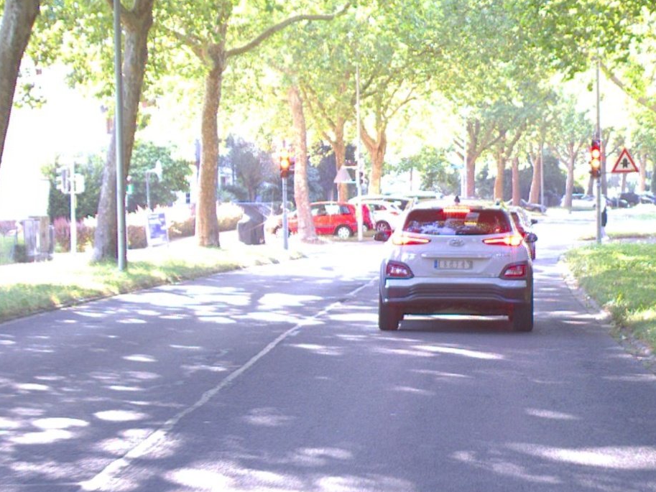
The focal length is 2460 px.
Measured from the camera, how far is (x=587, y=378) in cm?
2035

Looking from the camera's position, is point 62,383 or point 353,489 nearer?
point 353,489

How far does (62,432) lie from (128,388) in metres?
3.25

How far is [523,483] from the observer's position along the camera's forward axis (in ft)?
42.4

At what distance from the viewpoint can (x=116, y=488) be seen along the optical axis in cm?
1286

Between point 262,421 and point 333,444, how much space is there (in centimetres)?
168

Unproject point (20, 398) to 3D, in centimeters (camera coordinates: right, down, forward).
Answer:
(-229, 113, 1851)

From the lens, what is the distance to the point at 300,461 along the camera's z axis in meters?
14.1

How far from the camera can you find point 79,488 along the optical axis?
12778 millimetres

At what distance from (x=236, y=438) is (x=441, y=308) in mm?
13212

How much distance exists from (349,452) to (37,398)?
462cm

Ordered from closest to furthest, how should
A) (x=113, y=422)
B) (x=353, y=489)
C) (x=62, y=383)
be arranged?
(x=353, y=489)
(x=113, y=422)
(x=62, y=383)

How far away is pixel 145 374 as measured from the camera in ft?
68.0

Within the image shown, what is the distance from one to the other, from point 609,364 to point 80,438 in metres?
7.99

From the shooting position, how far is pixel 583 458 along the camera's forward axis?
560 inches

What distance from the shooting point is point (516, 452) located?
1447cm

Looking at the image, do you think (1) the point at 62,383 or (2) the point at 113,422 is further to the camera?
(1) the point at 62,383

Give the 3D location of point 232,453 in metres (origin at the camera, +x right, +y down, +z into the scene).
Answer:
(-0.56, 1.20, 14.38)

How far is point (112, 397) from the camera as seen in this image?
18379 mm

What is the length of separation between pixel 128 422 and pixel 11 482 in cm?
333

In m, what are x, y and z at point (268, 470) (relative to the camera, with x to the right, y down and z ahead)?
(-0.33, 1.22, 13.51)

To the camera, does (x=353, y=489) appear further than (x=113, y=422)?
No

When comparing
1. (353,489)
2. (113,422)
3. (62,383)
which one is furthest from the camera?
(62,383)
